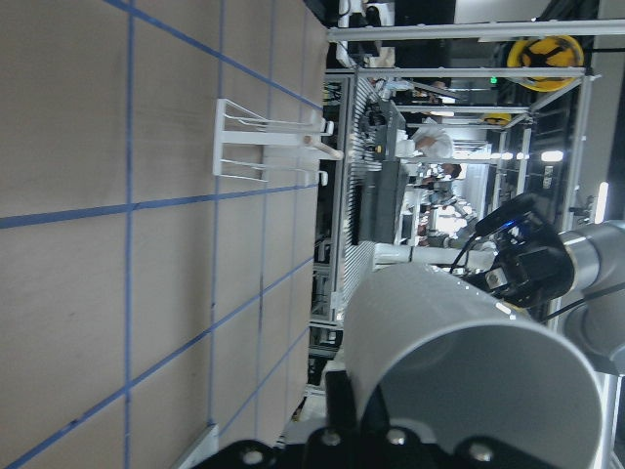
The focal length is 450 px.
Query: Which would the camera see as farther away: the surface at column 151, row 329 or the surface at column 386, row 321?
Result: The surface at column 151, row 329
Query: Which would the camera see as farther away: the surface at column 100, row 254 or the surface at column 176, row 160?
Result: The surface at column 176, row 160
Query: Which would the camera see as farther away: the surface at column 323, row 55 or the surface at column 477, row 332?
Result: The surface at column 323, row 55
